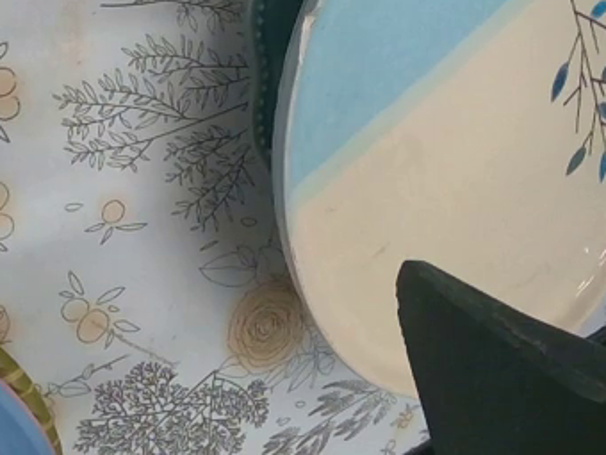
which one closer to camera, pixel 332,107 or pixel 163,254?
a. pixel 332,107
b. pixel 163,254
a
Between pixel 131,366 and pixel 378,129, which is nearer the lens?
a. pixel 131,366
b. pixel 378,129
b
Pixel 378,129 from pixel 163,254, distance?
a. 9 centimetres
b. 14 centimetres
a
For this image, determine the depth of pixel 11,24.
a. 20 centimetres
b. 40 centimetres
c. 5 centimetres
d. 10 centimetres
a
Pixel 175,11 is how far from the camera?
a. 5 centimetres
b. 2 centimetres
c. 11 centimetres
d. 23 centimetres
d
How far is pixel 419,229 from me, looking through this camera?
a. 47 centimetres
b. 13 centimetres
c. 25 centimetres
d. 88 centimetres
c
